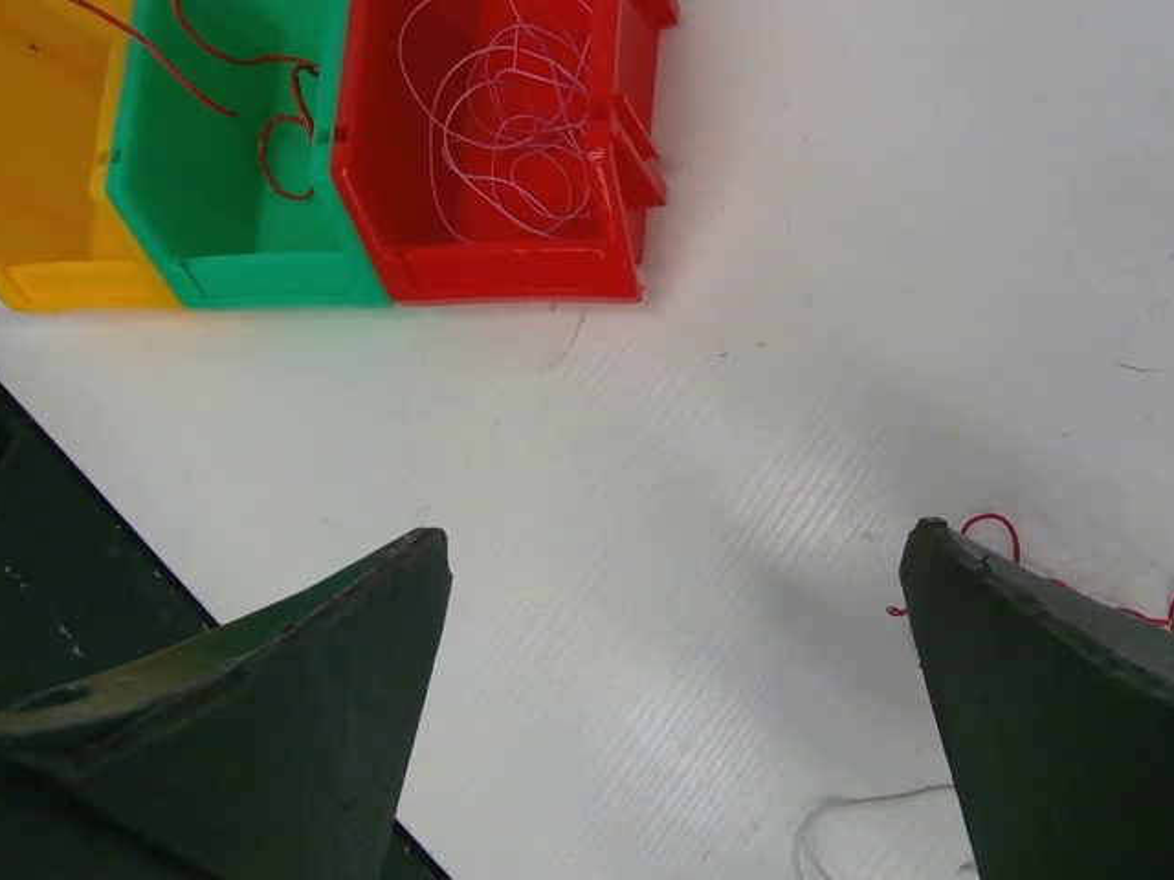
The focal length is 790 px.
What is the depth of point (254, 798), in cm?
8.2
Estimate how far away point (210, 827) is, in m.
0.074
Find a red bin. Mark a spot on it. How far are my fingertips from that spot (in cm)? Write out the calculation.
Where the fingertips would meet: pixel (675, 542), depth ≈ 14.9 cm
Red bin: pixel (532, 252), depth ≈ 32.5 cm
Ahead = object depth − fingertip depth = 32.5 − 14.9 = 17.6 cm
Right of the fingertips ≈ -6.0 cm
Down from the fingertips ≈ -9.8 cm
Distance = √(ahead² + right² + down²) = √(17.6² + (-6.0)² + (-9.8)²) = 21.0 cm
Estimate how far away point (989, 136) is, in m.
0.326
